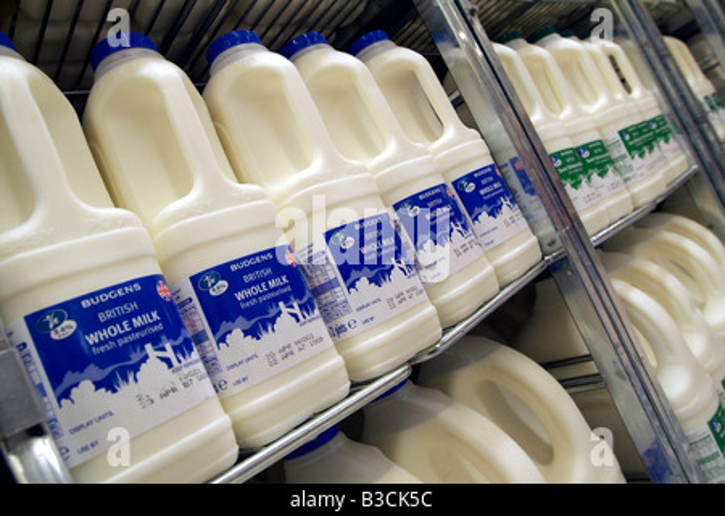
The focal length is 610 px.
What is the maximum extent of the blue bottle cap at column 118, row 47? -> It comes to about 40 millimeters.
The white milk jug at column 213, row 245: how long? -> 247 millimeters, roughly.
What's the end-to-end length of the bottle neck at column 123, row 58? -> I make the bottle neck at column 123, row 58 about 40 millimeters.
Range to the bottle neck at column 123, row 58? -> It's roughly 382 millimeters from the lens.
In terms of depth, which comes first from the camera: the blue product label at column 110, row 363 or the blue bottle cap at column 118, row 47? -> It's the blue product label.
